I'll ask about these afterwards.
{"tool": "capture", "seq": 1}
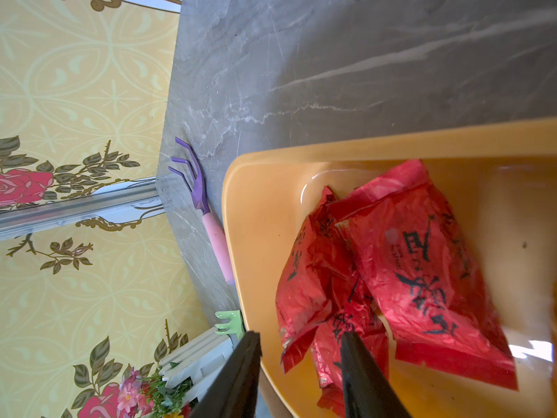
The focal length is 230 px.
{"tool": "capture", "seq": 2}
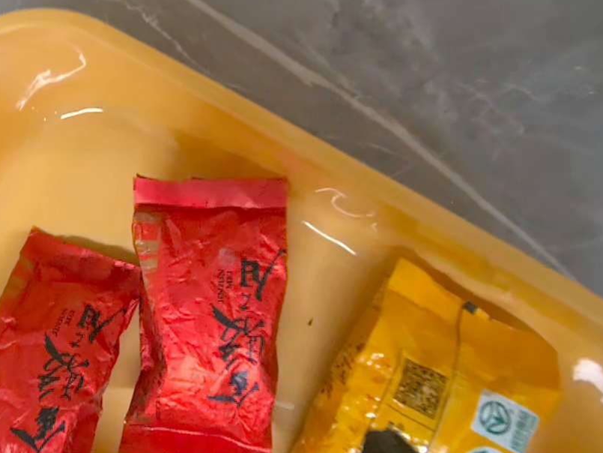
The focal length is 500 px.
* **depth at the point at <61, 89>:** 179 millimetres.
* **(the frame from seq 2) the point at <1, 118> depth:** 169 millimetres.
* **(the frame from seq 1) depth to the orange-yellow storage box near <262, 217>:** 176 millimetres.
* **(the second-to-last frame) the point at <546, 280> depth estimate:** 87 millimetres.
